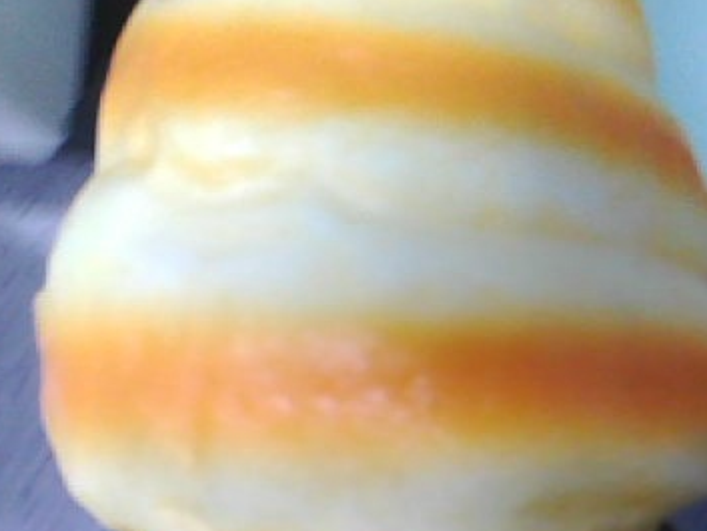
Point (547,77) to point (607,119), how far in mm? No need to be exact. Number only.
6
How far is point (557,179) from where the picture was taken in mm? No need to be exact. Number only.
75
Give an estimate of the distance between point (257,113) and point (185,7). (in mm) No need to be exact. Number only.
13
Give an estimate of the distance between point (557,179) and point (215,513). (in mm) No need to be exact. Number only.
36
What distance separates point (607,119) from the camera in mm? No need to be exact. Number only.
79
What's the depth to point (257,113) in mm? No need to be exact. Number only.
74
How far does point (527,253) lie from the point of view of this shot in mm? No need to be exact. Number only.
72
